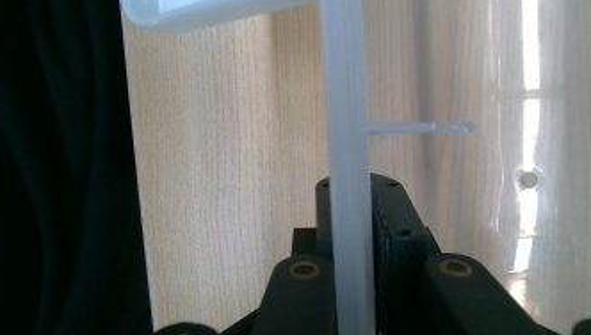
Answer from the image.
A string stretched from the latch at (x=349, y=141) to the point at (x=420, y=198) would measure 103 mm.
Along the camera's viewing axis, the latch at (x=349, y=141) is 59 mm out.
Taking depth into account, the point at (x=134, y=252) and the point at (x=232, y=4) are 146 mm apart.
